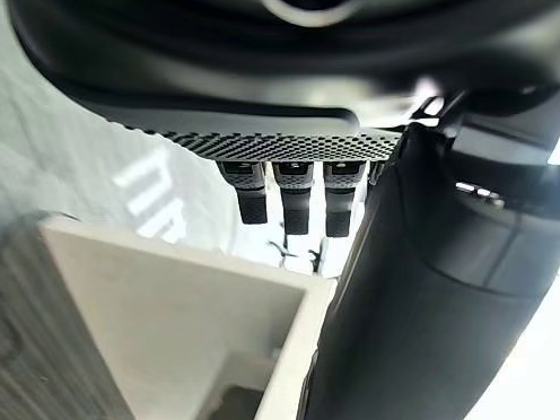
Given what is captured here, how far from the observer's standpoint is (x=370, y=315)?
6.5cm

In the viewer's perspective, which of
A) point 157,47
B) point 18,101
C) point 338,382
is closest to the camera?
point 157,47

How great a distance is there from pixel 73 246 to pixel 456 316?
1.038 meters

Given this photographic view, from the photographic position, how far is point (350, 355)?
0.070m

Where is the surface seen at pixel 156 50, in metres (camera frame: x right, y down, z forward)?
(-0.016, -0.020, 0.047)

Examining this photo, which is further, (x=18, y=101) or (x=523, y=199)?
(x=18, y=101)

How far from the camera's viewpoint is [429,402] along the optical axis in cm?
6.8

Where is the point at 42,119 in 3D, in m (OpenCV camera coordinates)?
(-0.524, -0.202, 0.842)

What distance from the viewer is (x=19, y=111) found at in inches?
31.15

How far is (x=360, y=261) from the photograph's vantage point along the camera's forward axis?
0.218 feet

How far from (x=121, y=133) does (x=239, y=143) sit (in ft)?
3.689

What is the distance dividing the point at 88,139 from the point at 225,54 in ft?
3.475

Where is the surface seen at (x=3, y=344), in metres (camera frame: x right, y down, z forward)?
(-0.613, 0.303, 0.841)

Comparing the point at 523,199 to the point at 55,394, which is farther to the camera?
the point at 55,394

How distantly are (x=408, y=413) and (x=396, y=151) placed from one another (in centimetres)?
5.7

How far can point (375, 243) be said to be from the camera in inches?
2.46

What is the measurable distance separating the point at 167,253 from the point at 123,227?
0.405 metres

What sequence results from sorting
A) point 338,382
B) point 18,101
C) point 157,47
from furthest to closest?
point 18,101 → point 338,382 → point 157,47

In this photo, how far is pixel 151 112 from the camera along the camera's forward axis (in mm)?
58

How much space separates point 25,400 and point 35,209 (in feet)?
1.573

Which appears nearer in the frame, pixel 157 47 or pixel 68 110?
pixel 157 47

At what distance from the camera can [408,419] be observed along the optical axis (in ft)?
0.235

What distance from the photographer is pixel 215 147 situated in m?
0.080
